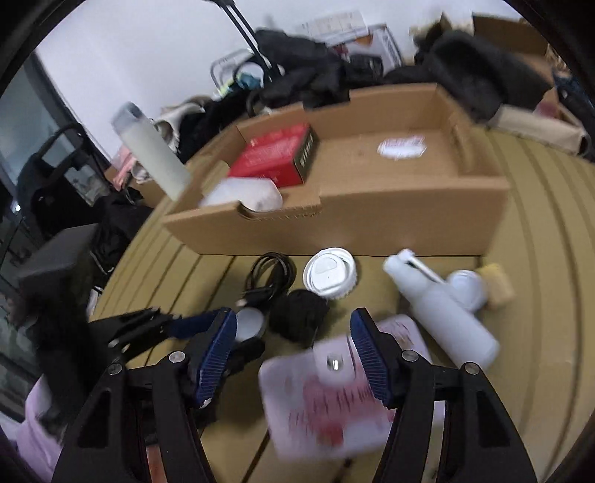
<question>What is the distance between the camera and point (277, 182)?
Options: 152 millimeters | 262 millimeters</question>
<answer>262 millimeters</answer>
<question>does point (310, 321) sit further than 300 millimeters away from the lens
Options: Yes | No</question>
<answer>No</answer>
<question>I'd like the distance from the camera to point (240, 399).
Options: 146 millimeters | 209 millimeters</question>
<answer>146 millimeters</answer>
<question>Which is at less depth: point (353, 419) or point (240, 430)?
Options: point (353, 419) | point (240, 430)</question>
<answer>point (353, 419)</answer>
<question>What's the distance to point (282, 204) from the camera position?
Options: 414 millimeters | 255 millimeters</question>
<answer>255 millimeters</answer>
